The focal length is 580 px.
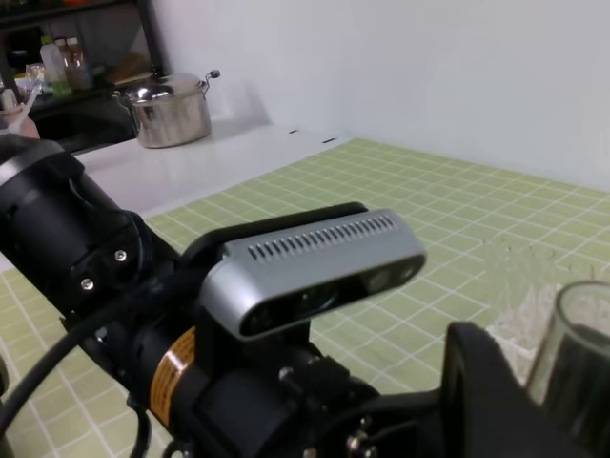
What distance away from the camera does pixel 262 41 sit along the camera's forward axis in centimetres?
141.1

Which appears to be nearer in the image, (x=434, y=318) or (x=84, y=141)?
(x=434, y=318)

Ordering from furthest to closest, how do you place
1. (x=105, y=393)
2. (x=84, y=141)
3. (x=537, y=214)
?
(x=84, y=141) > (x=537, y=214) > (x=105, y=393)

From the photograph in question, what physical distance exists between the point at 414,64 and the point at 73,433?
83.2 centimetres

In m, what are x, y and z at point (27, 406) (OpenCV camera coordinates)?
(-0.258, 0.155, 0.564)

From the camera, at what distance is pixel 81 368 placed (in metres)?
0.612

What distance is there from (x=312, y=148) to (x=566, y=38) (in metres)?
0.547

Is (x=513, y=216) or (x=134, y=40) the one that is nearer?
(x=513, y=216)

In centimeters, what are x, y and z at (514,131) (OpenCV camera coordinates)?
(35.0, -18.3, 93.4)

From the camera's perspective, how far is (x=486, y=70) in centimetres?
93.4

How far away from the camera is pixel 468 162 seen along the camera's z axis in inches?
40.22

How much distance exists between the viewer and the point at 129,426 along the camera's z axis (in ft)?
1.716

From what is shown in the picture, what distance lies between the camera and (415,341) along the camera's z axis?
0.584 meters

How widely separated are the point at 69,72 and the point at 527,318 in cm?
183.4

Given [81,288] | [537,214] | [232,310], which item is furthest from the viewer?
[537,214]

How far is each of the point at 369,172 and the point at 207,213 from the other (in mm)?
302

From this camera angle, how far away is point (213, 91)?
1.705 m

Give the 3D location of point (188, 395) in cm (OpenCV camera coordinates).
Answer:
(-4.3, 6.1, 23.6)

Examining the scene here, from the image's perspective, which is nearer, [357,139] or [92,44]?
[357,139]

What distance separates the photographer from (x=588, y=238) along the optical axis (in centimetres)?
72.9

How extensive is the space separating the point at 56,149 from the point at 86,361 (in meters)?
0.365

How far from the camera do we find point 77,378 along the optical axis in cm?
59.8

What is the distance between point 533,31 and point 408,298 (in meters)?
0.468
